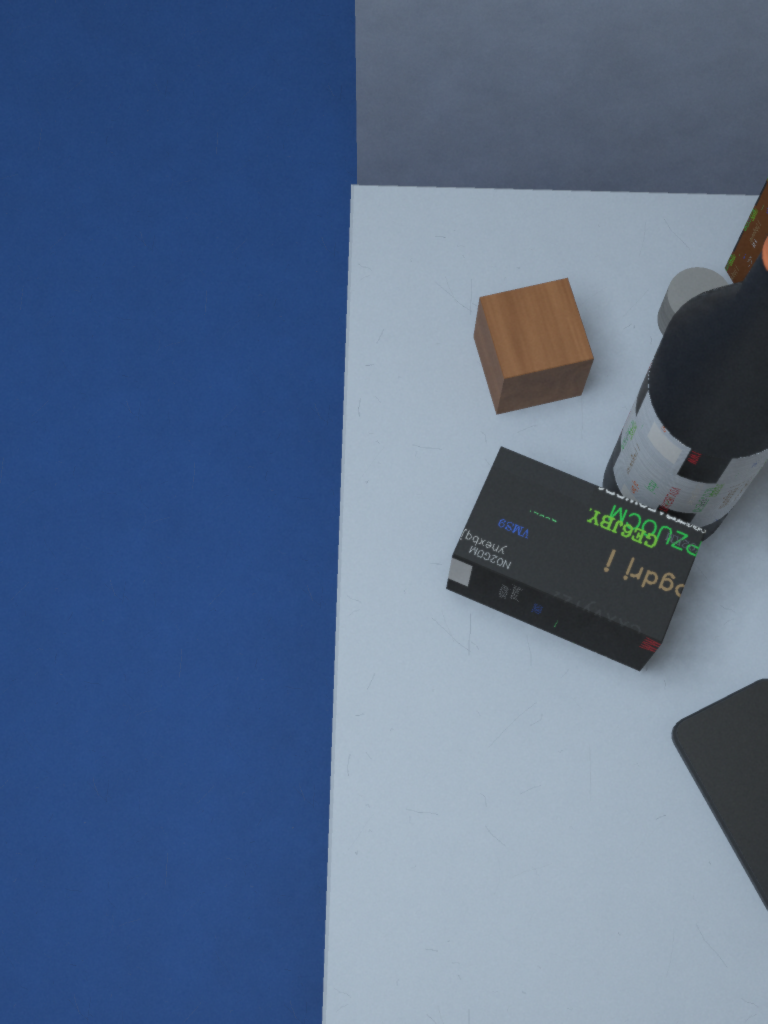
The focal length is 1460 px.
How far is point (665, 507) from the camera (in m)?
0.799
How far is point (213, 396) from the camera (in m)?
1.733
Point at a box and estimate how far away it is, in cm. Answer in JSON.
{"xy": [574, 559], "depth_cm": 78.8}
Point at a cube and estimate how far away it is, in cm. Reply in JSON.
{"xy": [532, 345], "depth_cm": 84.5}
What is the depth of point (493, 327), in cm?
84.8
